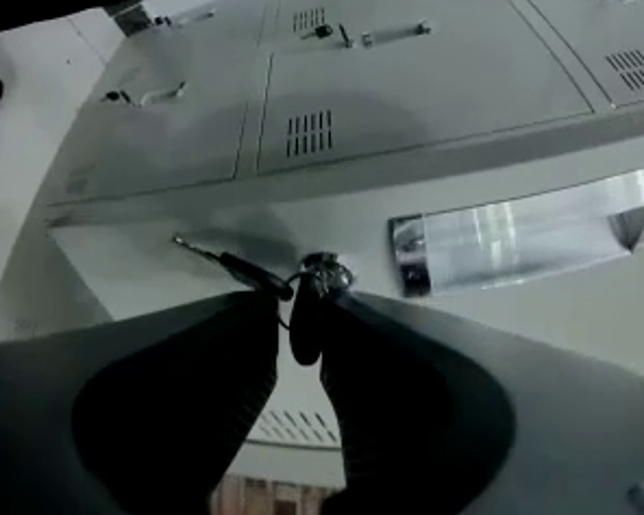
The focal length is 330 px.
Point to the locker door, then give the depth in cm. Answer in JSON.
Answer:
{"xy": [514, 68], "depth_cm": 36.1}

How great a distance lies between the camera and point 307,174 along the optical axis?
0.391 m

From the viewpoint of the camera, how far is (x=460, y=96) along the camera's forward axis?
0.371m

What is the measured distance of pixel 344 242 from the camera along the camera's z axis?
36.4 cm

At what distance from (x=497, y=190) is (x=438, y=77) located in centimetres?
18.8

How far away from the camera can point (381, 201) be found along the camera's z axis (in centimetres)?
35.7

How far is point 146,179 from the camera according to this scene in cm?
46.9

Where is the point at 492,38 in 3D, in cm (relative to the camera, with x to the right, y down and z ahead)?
(26.7, -30.9, 38.6)

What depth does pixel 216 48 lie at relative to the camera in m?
0.553

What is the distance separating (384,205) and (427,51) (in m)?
0.267

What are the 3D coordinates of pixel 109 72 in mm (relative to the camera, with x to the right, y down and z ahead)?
(-558, -441, 656)

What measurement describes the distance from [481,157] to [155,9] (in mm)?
909

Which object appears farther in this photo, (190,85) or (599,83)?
(190,85)

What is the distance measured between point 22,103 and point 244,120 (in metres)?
0.528

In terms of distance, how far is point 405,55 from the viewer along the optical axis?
0.419 metres

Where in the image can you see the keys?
[310, 285]

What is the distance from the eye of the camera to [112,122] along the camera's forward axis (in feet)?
1.830

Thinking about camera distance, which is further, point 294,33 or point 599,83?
point 294,33
